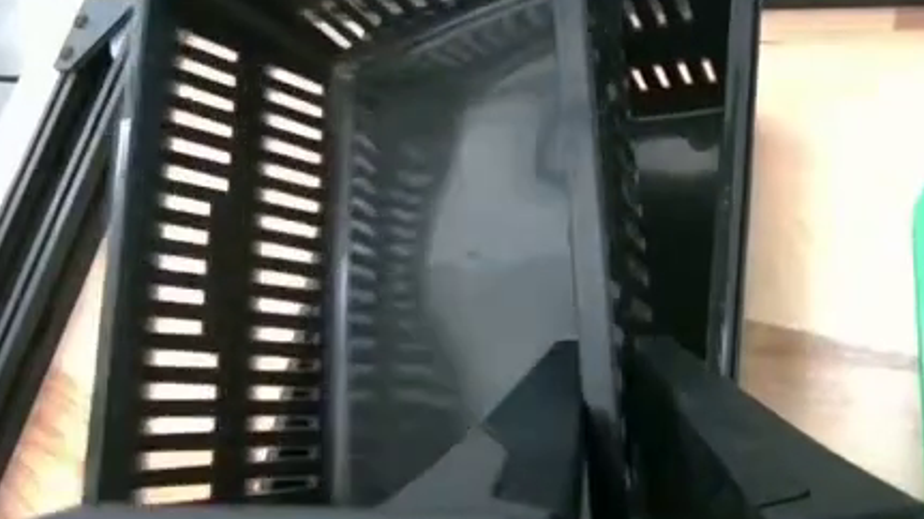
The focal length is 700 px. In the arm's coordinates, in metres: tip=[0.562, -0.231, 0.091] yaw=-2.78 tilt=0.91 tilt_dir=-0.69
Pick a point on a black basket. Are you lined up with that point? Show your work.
Black basket: pixel (365, 202)
Spot straight below the gripper: (763, 432)
Gap right in the picture ≈ -0.083 m
Gap up in the picture ≈ 0.059 m
Picture right, in the arm's axes = (cos(yaw), sin(yaw)) = (cos(-2.78), sin(-2.78)) = (-0.935, -0.354)
Picture up, in the arm's axes = (-sin(yaw), cos(yaw)) = (0.354, -0.935)
Move = gap right × picture right + gap up × picture up = -0.083 × (-0.935, -0.354) + 0.059 × (0.354, -0.935) = (0.098, -0.026) m
Target = tip + move = (0.562, -0.231) + (0.098, -0.026) = (0.660, -0.257) m
Distance to move = √(0.098² + (-0.026)²) = 0.101 m
Lined up (within 0.02 m)? 0.101 ≥ 0.02, so no
